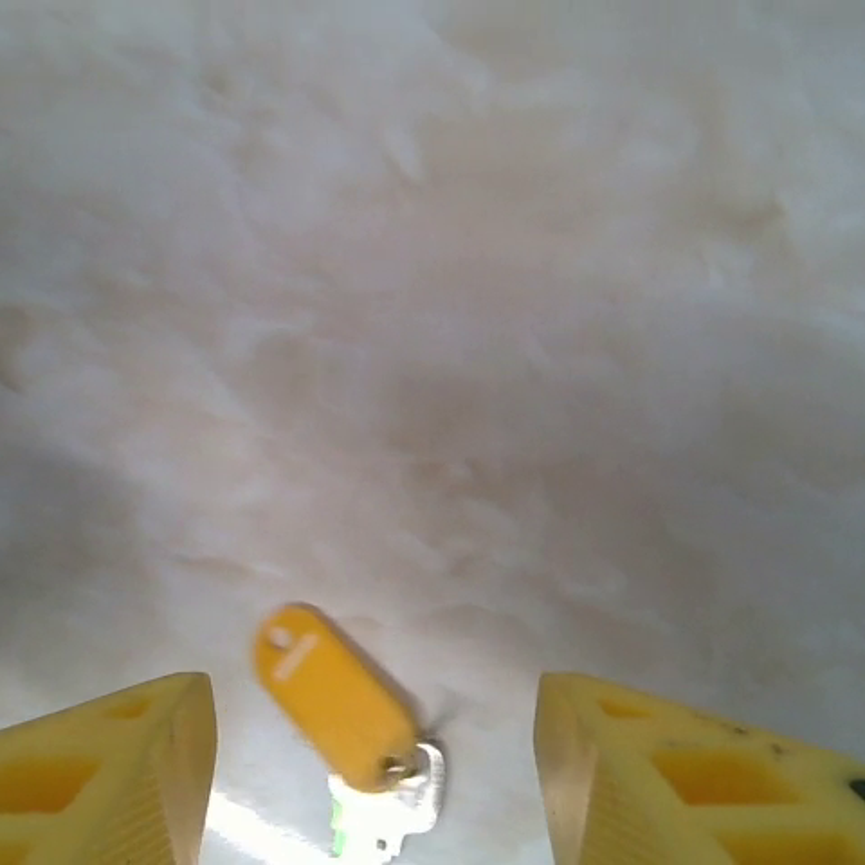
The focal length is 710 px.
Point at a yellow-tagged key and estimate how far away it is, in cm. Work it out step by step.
Position in the image: (337, 701)
Endpoints: (265, 624), (395, 767)
Apparent size = sqrt((395 - 265)^2 + (767 - 624)^2) = 193 px
True size: about 4.5 cm
Depth = focal length * true size / apparent size = 710 * 4.5 / 193 = 16.6 cm
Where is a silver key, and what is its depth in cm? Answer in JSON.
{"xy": [373, 824], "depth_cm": 15.9}
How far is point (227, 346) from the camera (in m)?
0.195
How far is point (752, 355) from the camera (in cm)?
15.1
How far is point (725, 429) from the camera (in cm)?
15.0
